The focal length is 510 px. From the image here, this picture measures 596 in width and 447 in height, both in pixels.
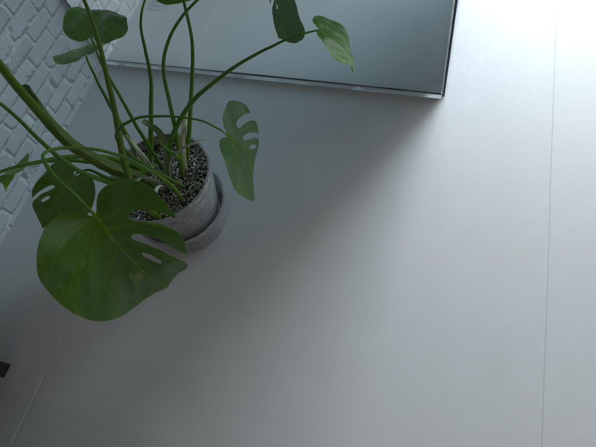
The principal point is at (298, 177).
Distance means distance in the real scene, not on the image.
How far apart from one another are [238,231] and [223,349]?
37 centimetres

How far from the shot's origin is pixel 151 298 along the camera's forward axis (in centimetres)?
161

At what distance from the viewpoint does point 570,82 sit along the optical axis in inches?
69.7

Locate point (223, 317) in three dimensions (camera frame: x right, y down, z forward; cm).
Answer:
(-22, 42, 154)

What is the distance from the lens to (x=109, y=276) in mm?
849

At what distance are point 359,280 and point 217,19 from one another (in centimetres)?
100

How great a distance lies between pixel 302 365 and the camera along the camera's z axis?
1.43m

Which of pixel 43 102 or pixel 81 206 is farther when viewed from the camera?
pixel 43 102

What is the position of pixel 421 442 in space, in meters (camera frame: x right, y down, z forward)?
(0.31, 0.67, 1.29)

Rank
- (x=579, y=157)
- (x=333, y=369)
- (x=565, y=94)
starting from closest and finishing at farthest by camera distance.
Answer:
(x=333, y=369) → (x=579, y=157) → (x=565, y=94)

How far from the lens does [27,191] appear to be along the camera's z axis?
1880 millimetres

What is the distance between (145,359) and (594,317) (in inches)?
49.6

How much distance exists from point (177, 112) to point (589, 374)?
158 cm

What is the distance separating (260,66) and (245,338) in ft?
3.24

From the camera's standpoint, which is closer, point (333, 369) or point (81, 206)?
point (81, 206)

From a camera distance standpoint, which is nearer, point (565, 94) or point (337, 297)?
point (337, 297)

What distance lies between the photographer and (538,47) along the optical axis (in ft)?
6.13

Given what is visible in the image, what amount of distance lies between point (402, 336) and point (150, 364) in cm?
73

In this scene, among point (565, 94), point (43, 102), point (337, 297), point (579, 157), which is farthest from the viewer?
point (43, 102)

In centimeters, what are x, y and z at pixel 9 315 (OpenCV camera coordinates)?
(-93, 44, 165)

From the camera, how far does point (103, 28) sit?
1259 millimetres

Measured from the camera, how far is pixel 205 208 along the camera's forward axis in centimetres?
152

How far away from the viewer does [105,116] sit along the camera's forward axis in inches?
80.0
